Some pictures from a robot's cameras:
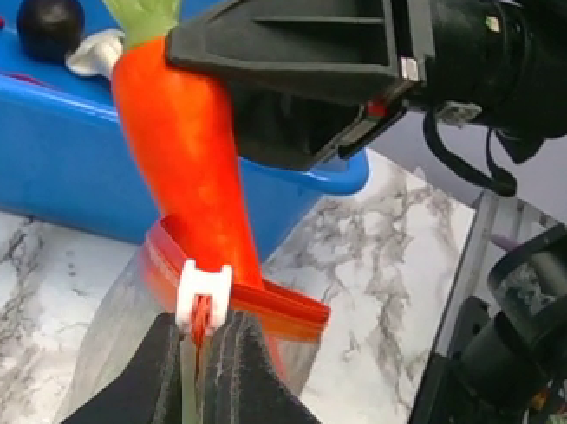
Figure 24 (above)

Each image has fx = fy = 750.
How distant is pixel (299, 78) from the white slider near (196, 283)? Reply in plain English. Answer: approx 0.142 meters
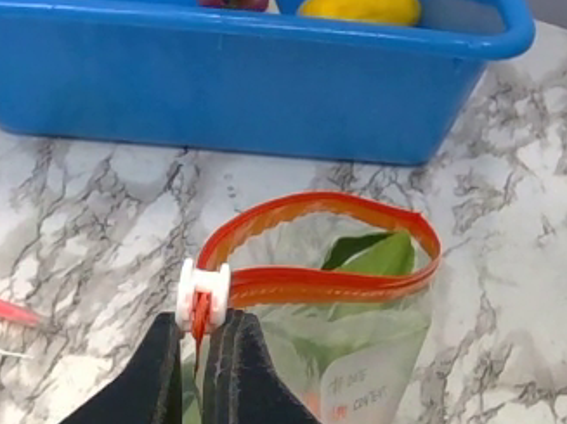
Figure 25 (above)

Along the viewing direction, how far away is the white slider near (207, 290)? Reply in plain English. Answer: It's about 0.137 meters away.
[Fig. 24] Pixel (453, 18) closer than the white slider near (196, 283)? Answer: no
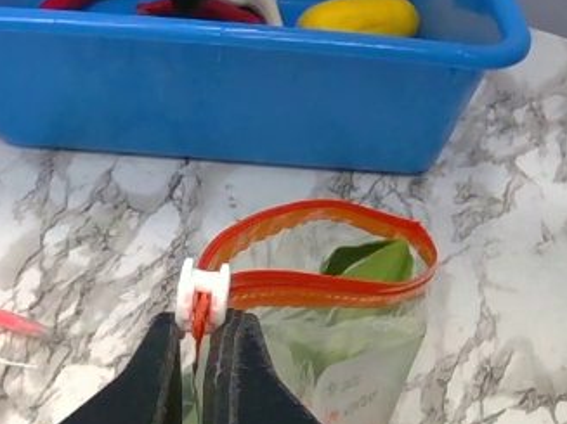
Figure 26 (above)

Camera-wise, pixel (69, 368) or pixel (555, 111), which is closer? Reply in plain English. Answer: Looks like pixel (69, 368).
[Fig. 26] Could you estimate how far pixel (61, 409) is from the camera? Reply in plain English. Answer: Roughly 0.395 meters.
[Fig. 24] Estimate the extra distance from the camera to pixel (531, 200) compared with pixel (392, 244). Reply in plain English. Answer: Close to 0.143 meters.
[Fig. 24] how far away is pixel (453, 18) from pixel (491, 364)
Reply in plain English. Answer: The distance is about 0.330 meters.
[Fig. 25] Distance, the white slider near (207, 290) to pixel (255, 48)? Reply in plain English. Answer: About 0.349 meters apart.
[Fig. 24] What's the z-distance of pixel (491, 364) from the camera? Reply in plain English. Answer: It's about 0.565 meters away.
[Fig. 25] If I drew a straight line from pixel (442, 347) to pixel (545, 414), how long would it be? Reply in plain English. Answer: approx 0.067 meters
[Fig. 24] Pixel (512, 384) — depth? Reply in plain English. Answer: Roughly 0.562 meters.
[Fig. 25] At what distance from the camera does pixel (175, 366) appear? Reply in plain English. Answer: About 0.111 meters from the camera.
